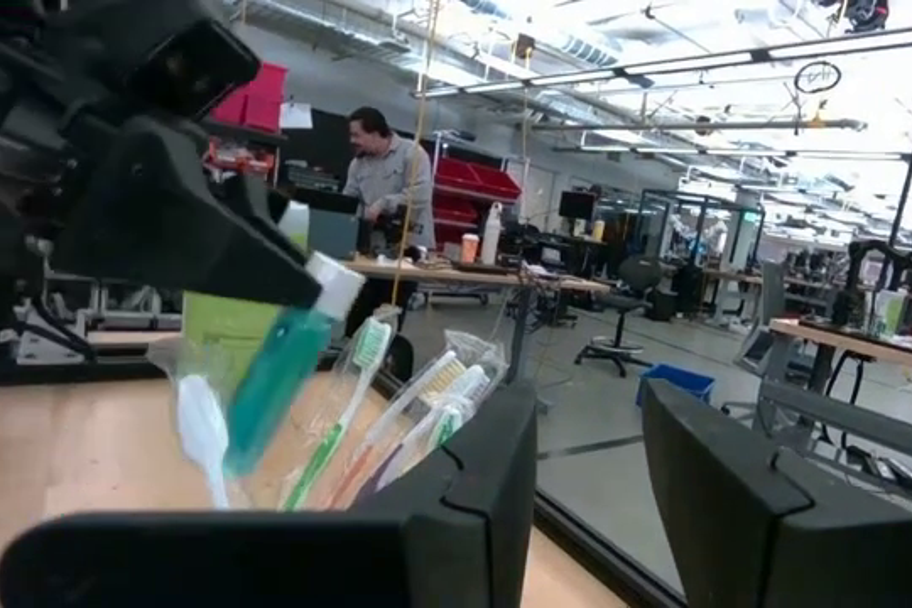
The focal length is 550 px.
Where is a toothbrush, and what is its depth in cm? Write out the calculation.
Position in the image: (201, 423)
Edges: (183, 443), (227, 442)
Size in pixels = √((227 - 183)² + (443 - 442)²) = 44 px
Physical size ≈ 1.4 cm
Distance = focal length · physical size / size in pixels = 550 · 1.4 / 44 = 17.5 cm
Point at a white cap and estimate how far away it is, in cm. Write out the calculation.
Position in the image: (340, 281)
Edges: (316, 307), (341, 263)
Size in pixels = √((341 - 316)² + (307 - 263)²) = 51 px
Physical size ≈ 2.0 cm
Distance = focal length · physical size / size in pixels = 550 · 2.0 / 51 = 21.6 cm
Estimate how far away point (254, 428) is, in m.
0.21
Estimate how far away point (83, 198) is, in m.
0.18
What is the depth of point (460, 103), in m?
5.38
